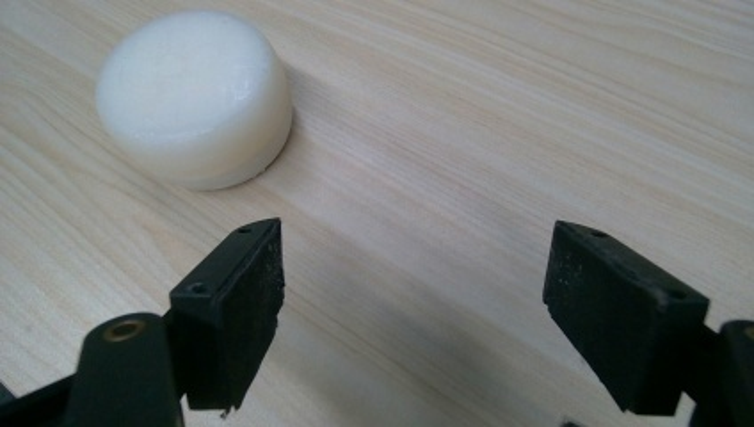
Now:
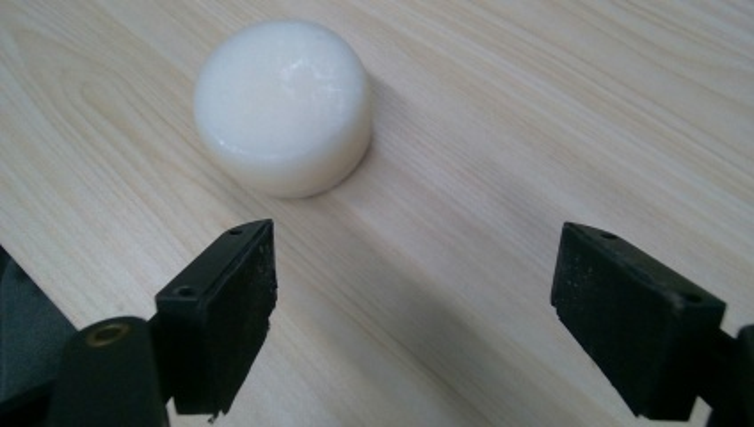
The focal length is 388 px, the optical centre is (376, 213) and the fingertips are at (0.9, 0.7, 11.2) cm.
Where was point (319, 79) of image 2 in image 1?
[224, 58]
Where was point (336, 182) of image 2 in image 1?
[261, 169]
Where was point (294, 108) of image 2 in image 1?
[200, 87]
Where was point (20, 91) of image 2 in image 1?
out of view
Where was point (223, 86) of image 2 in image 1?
[125, 74]
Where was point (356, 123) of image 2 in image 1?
[266, 97]
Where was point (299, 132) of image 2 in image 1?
[206, 110]
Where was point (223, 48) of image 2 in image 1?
[126, 40]
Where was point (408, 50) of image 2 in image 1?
[325, 40]
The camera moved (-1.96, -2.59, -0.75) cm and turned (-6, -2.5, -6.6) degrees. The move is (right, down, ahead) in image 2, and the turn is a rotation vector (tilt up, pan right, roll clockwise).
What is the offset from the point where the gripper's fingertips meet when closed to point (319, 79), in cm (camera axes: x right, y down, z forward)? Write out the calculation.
Same point in image 1: (224, 58)
Lens distortion: small
Without the rotation = (224, 58) rotated by (6, 2.5, 6.6) degrees = (258, -5)
Parallax in y = -5 - 79 = -84 px
Pixels from centre = -5 - 213 = -218 px
Depth = (focal length * move down - pixels from centre * move ahead) / parallax = (388 * (-2.59) - (-218) * (-0.75)) / (-84) = (-1004.92 - 163.5) / (-84) = -1168.42 / (-84) = 13.9 cm
Right of the camera = (x - centre x) * depth / focal length = (319 - 376) * 13.9 / 388 = -2.0 cm
Down from the camera = (y - centre y) * depth / focal length = (79 - 213) * 13.9 / 388 = -4.8 cm
From the fingertips = (right, down, depth) - fingertips = (-2.0, -4.8, 13.9) - (0.9, 0.7, 11.2) = (-2.9, -5.5, 2.7) cm
Between the fingers? no
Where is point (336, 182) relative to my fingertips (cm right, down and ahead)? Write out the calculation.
Same point in image 1: (261, 169)
Lens distortion: small
Without the rotation = (261, 169) rotated by (6, 2.5, 6.6) degrees = (285, 116)
Parallax in y = 116 - 182 = -66 px
Pixels from centre = 116 - 213 = -97 px
Depth = (focal length * move down - pixels from centre * move ahead) / parallax = (388 * (-2.59) - (-97) * (-0.75)) / (-66) = (-1004.92 - 72.75) / (-66) = -1077.67 / (-66) = 16.3 cm
Right of the camera = (x - centre x) * depth / focal length = (336 - 376) * 16.3 / 388 = -1.7 cm
Down from the camera = (y - centre y) * depth / focal length = (182 - 213) * 16.3 / 388 = -1.3 cm
From the fingertips = (right, down, depth) - fingertips = (-1.7, -1.3, 16.3) - (0.9, 0.7, 11.2) = (-2.6, -2.0, 5.1) cm
Between the fingers? no
